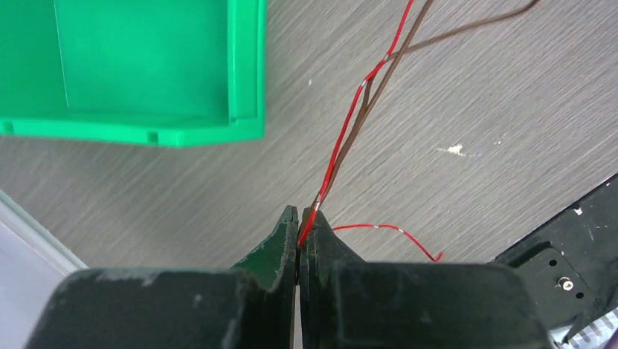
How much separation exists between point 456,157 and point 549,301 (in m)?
0.151

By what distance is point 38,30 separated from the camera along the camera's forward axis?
0.773ft

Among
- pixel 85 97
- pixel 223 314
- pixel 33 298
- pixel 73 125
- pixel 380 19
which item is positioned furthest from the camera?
pixel 33 298

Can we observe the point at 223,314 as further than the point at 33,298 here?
No

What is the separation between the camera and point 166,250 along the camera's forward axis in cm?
29.3

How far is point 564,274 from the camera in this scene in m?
0.266

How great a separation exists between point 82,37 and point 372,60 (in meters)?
0.229

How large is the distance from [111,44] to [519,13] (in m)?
0.310

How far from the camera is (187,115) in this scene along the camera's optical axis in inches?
10.23

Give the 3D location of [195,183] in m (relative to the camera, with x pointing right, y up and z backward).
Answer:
(-0.097, -0.007, -0.277)

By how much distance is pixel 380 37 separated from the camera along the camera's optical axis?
241 mm

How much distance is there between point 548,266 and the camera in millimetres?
266

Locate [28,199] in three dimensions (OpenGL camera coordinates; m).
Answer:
(-0.255, -0.023, -0.290)

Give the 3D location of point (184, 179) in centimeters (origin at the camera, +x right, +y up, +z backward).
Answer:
(-10.7, -0.4, -27.6)

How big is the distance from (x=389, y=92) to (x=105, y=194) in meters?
0.259

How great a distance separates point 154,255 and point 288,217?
0.221 m

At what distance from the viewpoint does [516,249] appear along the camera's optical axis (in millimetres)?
273

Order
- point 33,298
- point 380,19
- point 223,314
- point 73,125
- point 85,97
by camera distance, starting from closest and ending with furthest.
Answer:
point 223,314
point 73,125
point 380,19
point 85,97
point 33,298

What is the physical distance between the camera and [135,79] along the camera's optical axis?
0.257 metres

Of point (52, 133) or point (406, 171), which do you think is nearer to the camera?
point (52, 133)

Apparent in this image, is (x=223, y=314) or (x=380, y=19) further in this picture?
(x=380, y=19)

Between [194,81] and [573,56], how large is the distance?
288 millimetres

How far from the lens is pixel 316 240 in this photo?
100mm
